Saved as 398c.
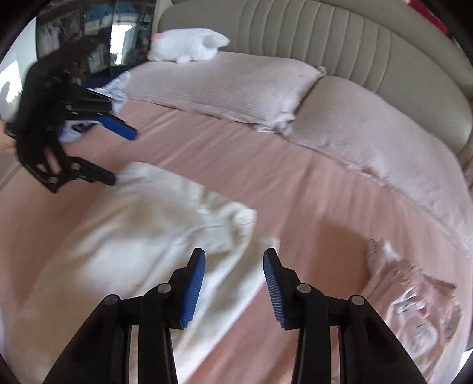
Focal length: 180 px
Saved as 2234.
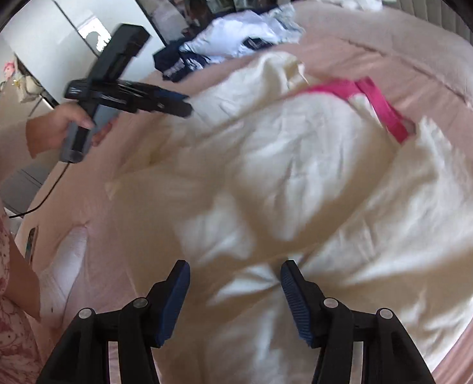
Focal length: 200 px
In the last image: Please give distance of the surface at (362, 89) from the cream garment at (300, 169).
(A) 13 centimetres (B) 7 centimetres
(A)

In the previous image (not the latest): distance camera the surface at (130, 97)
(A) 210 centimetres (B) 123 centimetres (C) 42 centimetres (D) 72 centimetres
(C)

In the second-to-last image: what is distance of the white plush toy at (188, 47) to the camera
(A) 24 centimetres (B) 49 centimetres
(B)

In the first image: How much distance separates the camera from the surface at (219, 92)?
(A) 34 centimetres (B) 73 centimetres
(A)

